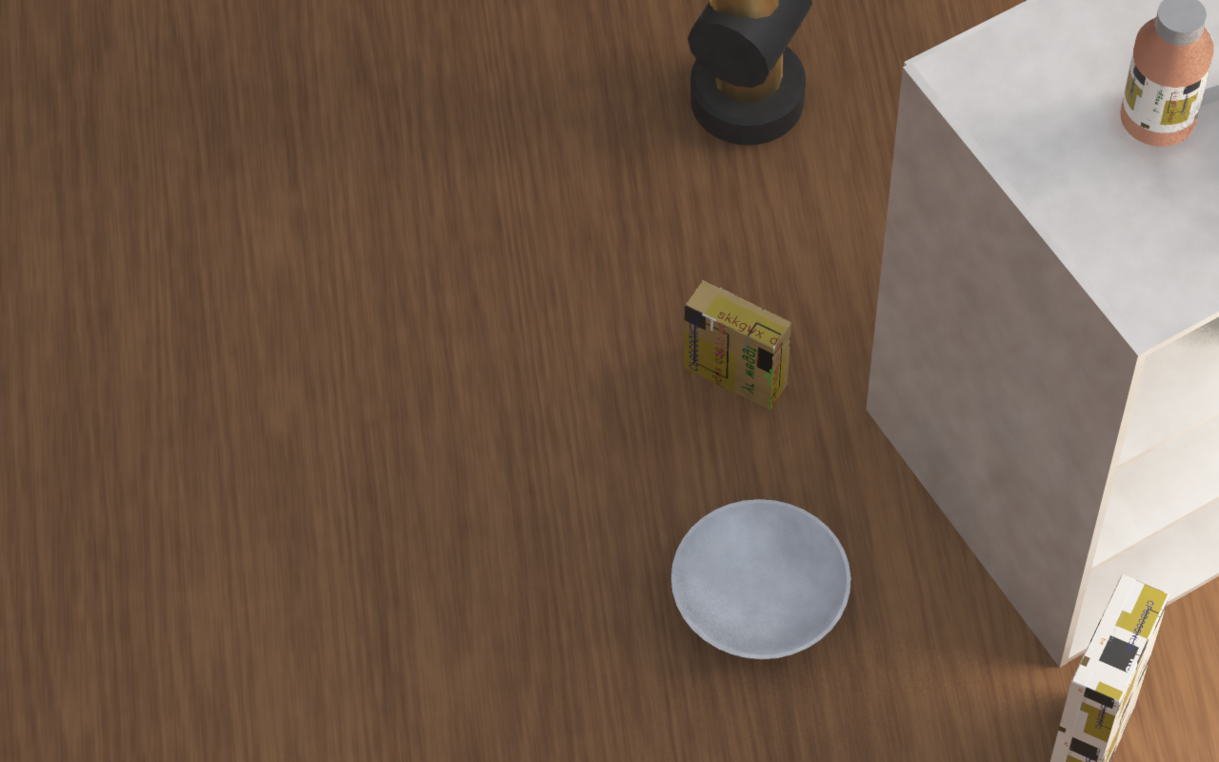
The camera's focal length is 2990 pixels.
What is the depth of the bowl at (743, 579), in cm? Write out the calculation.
Actual size ≈ 13.3 cm
Edge pixels: (671, 579), (849, 579)
Size in the image = 849 - 671 = 178 px
Distance = focal length × actual size / size in the image = 2990 × 13.3 / 178 = 223.4 cm
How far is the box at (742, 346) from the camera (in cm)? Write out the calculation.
Actual size ≈ 9.0 cm
Edge pixels: (684, 319), (788, 369)
Size in the image = √((788 - 684)² + (369 - 319)²) = 115 px
Distance = focal length × actual size / size in the image = 2990 × 9.0 / 115 = 234.0 cm
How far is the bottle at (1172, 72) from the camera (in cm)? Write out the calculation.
Actual size ≈ 4.8 cm
Edge pixels: (1131, 63), (1206, 80)
Size in the image = √((1206 - 1131)² + (80 - 63)²) = 77 px
Distance = focal length × actual size / size in the image = 2990 × 4.8 / 77 = 186.4 cm
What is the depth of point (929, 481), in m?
2.29
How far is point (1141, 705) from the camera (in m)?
2.21
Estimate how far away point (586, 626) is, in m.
2.25
